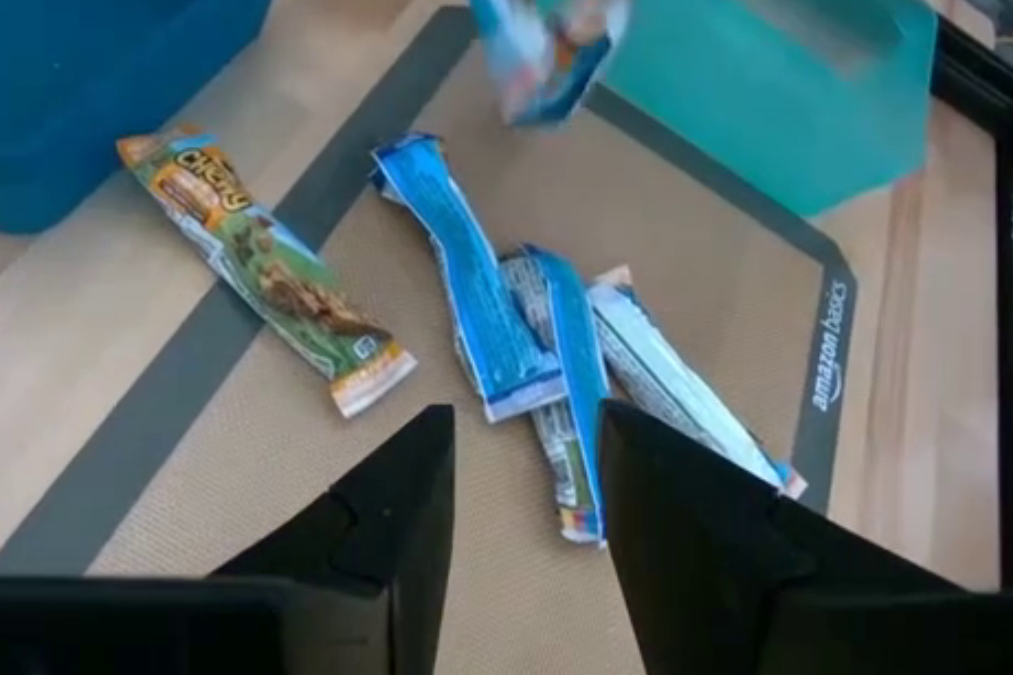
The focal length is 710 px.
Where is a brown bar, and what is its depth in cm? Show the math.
Position in the image: (266, 267)
Edge pixels: (149, 135), (383, 392)
Size in pixels = sqrt((383 - 149)^2 + (392 - 135)^2) = 348 px
True size ≈ 13.6 cm
Distance from the camera = focal length * true size / size in pixels = 710 * 13.6 / 348 = 27.7 cm
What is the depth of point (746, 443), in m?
0.311
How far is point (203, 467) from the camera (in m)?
0.253
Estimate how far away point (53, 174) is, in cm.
24.2
